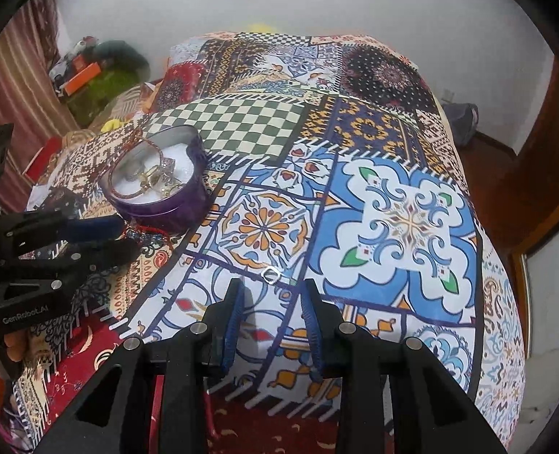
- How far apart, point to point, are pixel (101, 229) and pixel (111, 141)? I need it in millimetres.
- 214 millimeters.
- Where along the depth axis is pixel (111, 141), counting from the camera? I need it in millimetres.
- 246 millimeters.
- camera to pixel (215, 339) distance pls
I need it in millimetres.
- 72 millimeters.
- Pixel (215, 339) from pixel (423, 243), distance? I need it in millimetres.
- 144 millimeters.
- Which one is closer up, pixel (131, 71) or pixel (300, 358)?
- Pixel (300, 358).
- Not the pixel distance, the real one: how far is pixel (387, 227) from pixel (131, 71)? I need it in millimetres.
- 1933 millimeters.
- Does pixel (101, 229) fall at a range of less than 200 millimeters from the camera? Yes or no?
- Yes.
